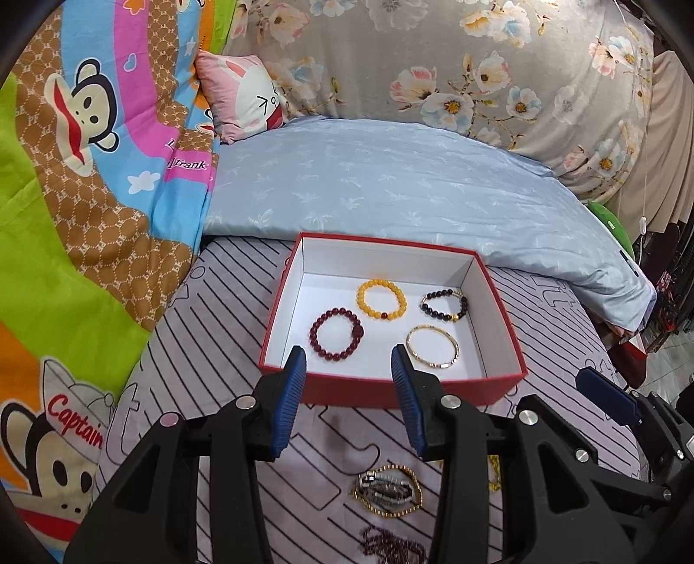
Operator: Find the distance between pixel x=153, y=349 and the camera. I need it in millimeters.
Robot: 237 mm
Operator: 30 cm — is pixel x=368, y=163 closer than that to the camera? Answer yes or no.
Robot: no
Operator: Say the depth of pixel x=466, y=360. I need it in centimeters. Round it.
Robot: 27 cm
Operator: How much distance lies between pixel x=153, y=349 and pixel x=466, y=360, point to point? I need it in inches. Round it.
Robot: 14 in
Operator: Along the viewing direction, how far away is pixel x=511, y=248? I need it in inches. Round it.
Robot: 15 in
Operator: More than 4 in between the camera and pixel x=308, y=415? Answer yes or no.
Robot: yes
